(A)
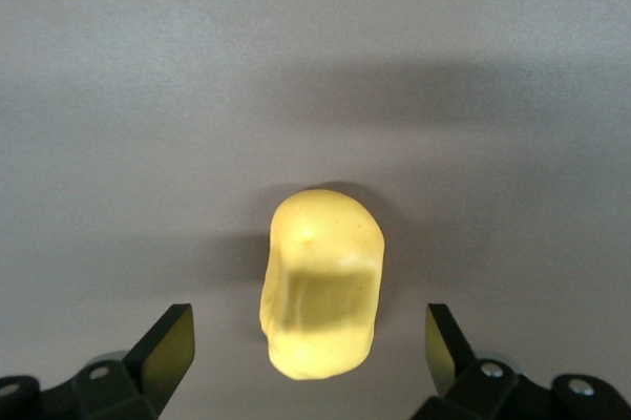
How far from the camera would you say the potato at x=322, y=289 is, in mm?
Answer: roughly 166 mm
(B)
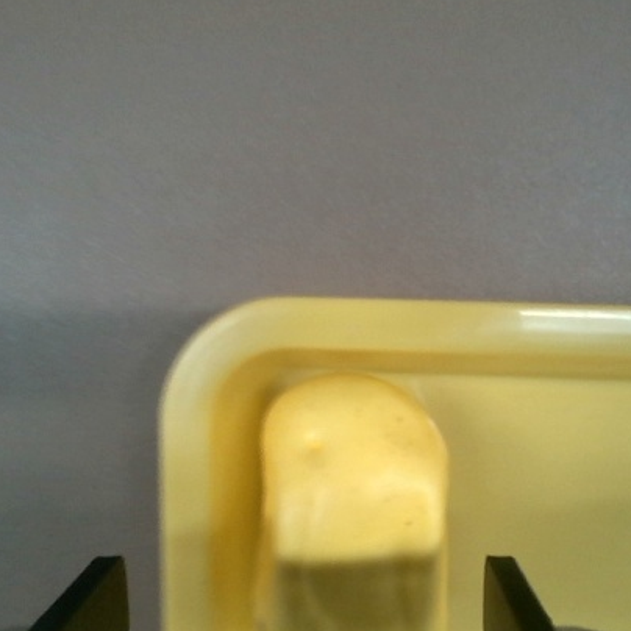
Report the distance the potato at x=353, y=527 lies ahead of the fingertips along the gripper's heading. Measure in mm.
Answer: roughly 10 mm
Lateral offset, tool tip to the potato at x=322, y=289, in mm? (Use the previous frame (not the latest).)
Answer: right: 5 mm
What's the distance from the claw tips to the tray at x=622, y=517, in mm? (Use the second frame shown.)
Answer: roughly 109 mm
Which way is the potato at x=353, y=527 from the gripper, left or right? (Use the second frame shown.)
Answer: right
